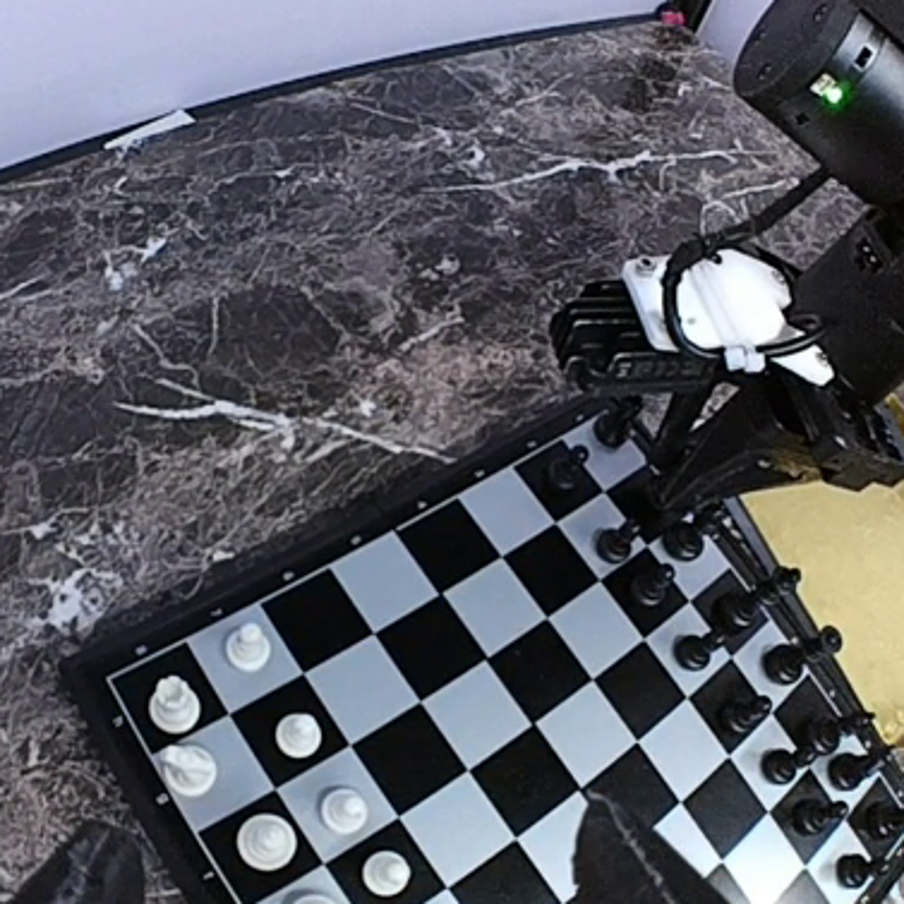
Does reaching the gold tray seen at (902, 562) mean moving the hand left or right?
Answer: right
Does reaching the board seen at (483, 670) mean moving the hand left or right?
Answer: right
Does reaching the black pawn seen at (785, 663) mean moving the hand left or right?
Answer: right
What is the remaining forward travel for the fingers to reach the board seen at (483, 670)? Roughly is fine. Say it as you would aloud.
Answer: one hundred seventy-six millimetres
How far in front of the tool tip does the black pawn seen at (785, 663) sit along the approach axis, ignoring sideways offset? Roughly is fine. Say it as you would aloud.
Answer: one hundred eighty-two millimetres
